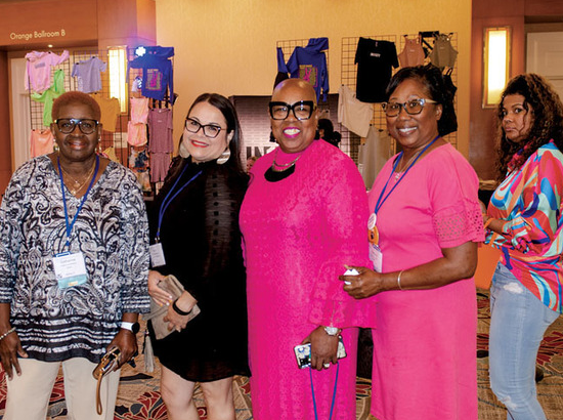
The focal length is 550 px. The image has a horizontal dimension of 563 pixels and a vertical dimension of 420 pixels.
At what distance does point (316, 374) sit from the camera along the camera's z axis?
200 cm

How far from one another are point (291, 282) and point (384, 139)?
6.87m

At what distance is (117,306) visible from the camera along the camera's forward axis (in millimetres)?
2062

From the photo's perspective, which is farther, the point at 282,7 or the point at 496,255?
the point at 282,7

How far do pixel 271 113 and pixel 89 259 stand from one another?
850 mm

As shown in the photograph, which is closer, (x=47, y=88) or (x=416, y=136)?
(x=416, y=136)

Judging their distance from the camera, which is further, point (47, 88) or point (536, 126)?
point (47, 88)

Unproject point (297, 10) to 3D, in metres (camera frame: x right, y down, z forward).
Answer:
(0.30, -3.72, 10.44)

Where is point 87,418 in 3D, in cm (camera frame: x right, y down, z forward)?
(-73, 78, 207)

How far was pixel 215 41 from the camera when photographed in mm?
10796

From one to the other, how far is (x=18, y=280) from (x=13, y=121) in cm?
1174

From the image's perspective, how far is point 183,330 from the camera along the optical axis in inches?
84.4

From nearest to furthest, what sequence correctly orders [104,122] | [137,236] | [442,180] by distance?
1. [442,180]
2. [137,236]
3. [104,122]

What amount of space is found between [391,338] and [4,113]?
12.4 metres

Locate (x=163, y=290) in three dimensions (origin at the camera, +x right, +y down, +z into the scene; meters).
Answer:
(-0.46, 0.31, 2.14)

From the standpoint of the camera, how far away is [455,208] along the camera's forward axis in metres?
1.72

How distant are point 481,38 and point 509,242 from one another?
8.37 meters

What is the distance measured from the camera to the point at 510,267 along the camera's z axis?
2185 millimetres

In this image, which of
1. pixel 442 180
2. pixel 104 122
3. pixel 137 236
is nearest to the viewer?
pixel 442 180

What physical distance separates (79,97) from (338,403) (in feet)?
4.80

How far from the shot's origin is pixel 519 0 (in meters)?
9.43

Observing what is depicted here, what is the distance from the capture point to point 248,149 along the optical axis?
31.0 feet

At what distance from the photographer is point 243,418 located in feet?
10.4
